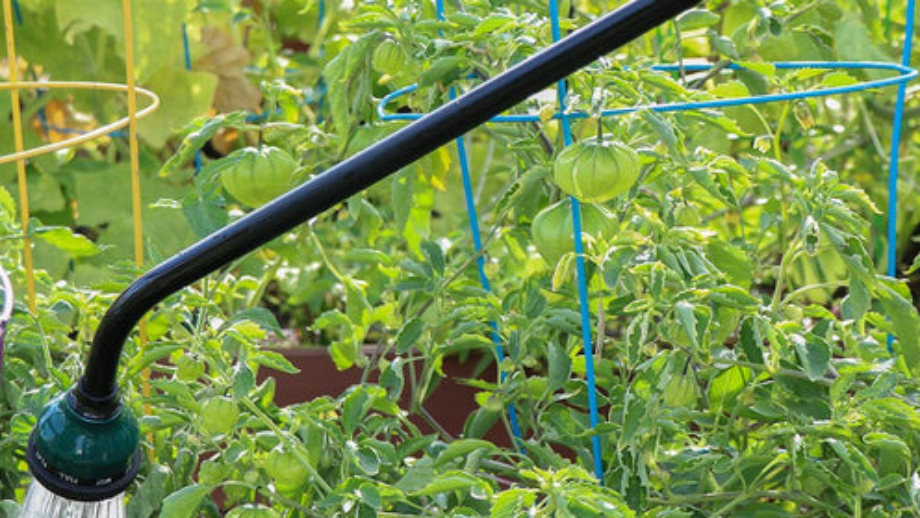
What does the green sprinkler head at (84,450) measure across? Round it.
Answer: About 6cm
